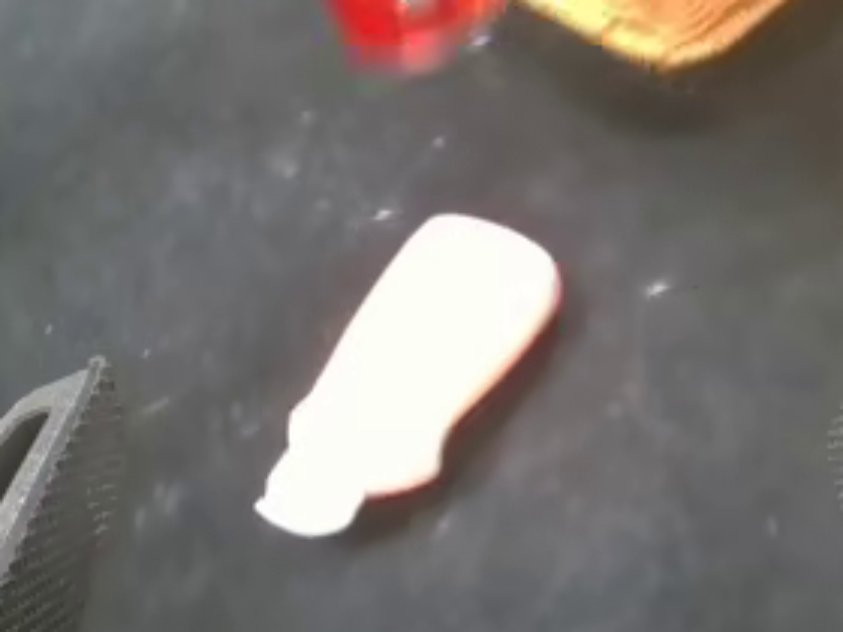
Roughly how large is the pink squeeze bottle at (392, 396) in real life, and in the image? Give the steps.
Actual size ~ 11.9 cm
Opposite edges: (295, 532), (511, 232)
Size in the image = sqrt((511 - 295)**2 + (532 - 232)**2) = 370 px
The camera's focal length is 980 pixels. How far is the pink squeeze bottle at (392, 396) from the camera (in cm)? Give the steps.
Distance = focal length * actual size / size in the image = 980 * 11.9 / 370 = 31.5 cm
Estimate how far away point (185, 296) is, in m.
0.396
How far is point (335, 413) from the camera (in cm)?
31.2
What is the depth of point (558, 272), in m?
0.337
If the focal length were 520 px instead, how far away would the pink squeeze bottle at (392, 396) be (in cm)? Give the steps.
Distance = focal length * actual size / size in the image = 520 * 11.9 / 370 = 16.7 cm
